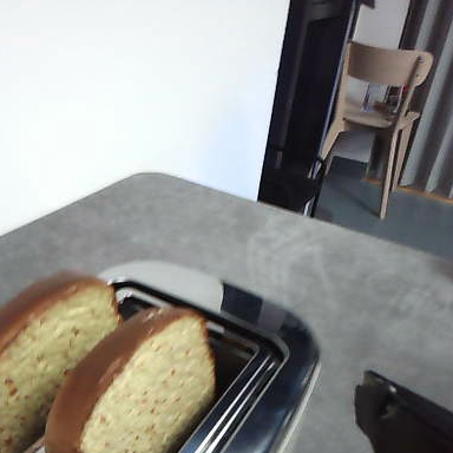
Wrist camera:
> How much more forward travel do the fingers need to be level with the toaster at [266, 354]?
It's 14.8 cm.
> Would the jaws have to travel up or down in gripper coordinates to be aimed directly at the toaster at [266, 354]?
It's down in the gripper's frame.
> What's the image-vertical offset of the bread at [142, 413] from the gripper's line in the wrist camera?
Shift 6.3 cm down to line up.
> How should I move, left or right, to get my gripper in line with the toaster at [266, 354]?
From what I can see, right.
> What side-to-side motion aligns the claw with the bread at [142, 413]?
1.6 cm to the left, approximately.
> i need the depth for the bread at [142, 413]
I'd estimate 23.2 cm.
